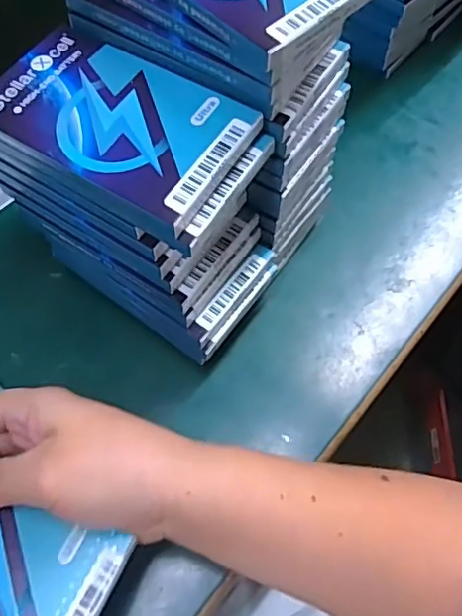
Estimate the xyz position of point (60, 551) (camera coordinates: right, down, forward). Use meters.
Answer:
(-0.079, 0.111, 0.282)

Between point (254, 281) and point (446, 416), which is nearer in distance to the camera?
point (254, 281)

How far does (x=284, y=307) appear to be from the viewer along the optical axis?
407 mm

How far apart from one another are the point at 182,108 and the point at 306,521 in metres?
0.209

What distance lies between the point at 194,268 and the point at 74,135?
3.91 inches

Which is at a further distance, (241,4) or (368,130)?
(368,130)

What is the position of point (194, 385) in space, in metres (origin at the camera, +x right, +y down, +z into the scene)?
(-0.023, 0.048, 0.375)

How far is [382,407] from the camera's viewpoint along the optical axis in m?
1.127

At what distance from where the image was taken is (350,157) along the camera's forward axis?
47.2 cm

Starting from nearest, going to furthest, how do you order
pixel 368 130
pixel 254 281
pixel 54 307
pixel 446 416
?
1. pixel 254 281
2. pixel 54 307
3. pixel 368 130
4. pixel 446 416

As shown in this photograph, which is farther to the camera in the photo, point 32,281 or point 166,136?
point 32,281

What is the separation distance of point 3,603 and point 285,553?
127 mm

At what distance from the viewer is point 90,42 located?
11.72 inches

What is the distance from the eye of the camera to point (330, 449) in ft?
1.186

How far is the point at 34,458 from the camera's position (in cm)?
27.2

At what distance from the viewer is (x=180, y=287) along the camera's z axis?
320 mm

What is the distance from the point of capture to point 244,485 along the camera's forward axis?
27.9cm

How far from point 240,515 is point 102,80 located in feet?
0.737

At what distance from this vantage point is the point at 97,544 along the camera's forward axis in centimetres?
28.6

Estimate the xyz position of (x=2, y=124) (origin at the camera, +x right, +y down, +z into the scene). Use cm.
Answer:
(-11.5, -9.3, 27.7)

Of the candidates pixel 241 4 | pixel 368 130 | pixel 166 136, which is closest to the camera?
pixel 241 4

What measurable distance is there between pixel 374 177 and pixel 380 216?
0.041 m

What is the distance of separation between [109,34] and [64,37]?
2.7 cm
